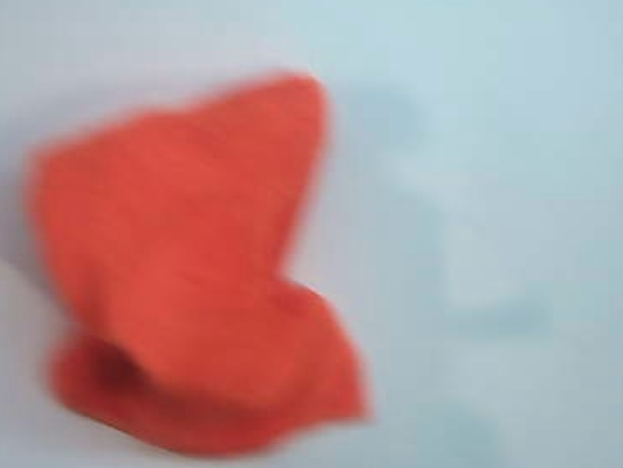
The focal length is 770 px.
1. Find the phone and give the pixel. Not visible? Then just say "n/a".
n/a
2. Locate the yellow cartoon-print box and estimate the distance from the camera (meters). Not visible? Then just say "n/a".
n/a
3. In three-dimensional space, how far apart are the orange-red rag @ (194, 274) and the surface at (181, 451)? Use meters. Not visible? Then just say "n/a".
Around 0.081m.
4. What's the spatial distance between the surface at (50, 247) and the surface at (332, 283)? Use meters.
0.128m
